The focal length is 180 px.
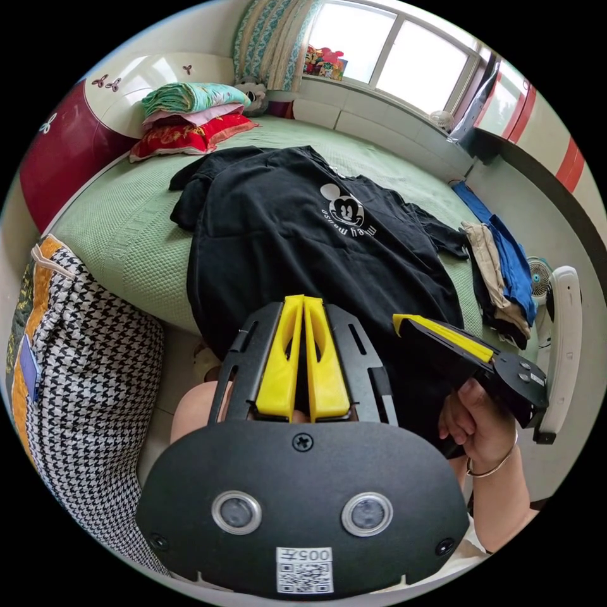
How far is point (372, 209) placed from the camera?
1.375ft

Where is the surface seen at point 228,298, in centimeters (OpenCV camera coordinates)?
(-11.8, -1.5, 25.5)

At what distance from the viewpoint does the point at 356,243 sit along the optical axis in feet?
1.131

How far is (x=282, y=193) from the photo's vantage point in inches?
12.71

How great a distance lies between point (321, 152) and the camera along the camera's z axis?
0.577 metres

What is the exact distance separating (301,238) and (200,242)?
17.8 centimetres

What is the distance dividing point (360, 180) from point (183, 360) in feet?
2.998

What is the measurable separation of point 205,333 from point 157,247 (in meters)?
0.189

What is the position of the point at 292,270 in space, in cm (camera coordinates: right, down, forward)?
(-2.2, -6.1, 28.4)

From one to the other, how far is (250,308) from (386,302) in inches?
9.07

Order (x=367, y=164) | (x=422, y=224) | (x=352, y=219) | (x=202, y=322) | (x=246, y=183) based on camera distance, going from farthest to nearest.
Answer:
(x=367, y=164) > (x=422, y=224) > (x=352, y=219) > (x=246, y=183) > (x=202, y=322)

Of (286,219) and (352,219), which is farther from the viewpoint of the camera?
(352,219)

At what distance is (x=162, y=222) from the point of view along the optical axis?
0.269m

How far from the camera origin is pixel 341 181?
1.355 feet

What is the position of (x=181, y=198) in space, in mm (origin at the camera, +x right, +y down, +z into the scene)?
(-228, -201, 241)

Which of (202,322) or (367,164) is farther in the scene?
(367,164)

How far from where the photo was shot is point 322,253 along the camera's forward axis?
0.305 m

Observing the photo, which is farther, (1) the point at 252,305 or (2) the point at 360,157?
(2) the point at 360,157

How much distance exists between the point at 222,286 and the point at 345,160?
0.732m

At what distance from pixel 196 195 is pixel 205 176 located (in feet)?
0.183

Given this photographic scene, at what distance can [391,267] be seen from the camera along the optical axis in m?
0.334

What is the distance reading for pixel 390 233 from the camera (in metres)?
0.367

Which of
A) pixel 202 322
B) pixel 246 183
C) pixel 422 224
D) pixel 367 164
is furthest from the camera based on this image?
pixel 367 164
